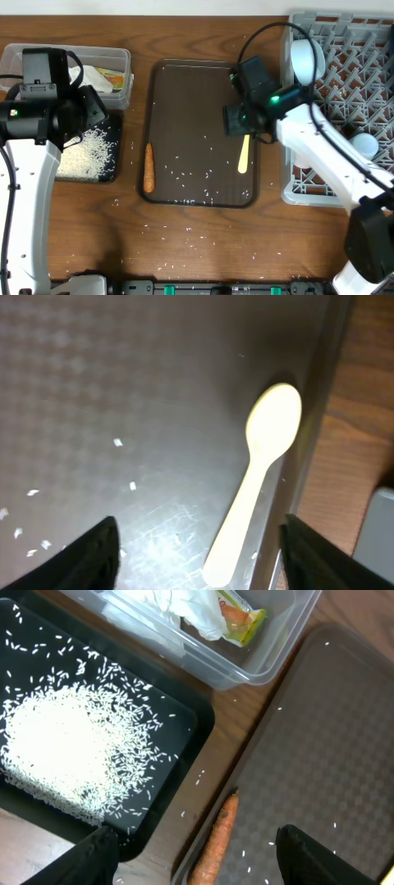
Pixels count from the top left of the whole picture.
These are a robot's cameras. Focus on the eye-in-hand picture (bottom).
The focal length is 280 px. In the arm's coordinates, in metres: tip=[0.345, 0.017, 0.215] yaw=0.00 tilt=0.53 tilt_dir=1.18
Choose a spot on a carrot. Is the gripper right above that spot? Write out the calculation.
Carrot: pixel (220, 823)
Spot straight below the gripper: (151, 778)
Offset right in the picture ~ 0.076 m
Offset up in the picture ~ -0.049 m
Picture right, in the arm's axes = (cos(yaw), sin(yaw)) = (cos(0.00), sin(0.00)) = (1.000, 0.000)
Picture up, in the arm's axes = (-sin(yaw), cos(yaw)) = (0.000, 1.000)
Move = offset right * picture right + offset up * picture up = 0.076 * (1.000, 0.000) + (-0.049) * (0.000, 1.000) = (0.076, -0.049) m
New position = tip + move = (0.345, 0.017) + (0.076, -0.049) = (0.421, -0.032) m
Length of the move = sqrt(0.076**2 + (-0.049)**2) = 0.090 m
Lined up (within 0.02 m)? 0.090 >= 0.02, so no
